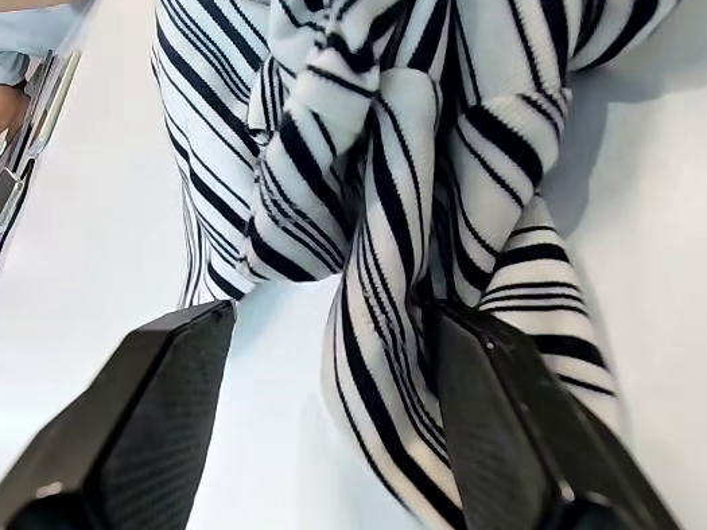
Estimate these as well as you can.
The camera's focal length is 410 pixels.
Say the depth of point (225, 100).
Approx. 12.9 cm
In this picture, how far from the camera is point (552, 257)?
Approx. 9.3 cm
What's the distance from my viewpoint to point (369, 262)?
Approx. 8.8 cm
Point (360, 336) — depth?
Approx. 9.0 cm
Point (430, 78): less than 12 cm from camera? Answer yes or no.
Yes
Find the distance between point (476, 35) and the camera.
Approx. 9.0 cm
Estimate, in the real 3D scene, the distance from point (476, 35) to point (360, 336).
Approx. 6.8 cm
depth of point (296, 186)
Approx. 9.1 cm
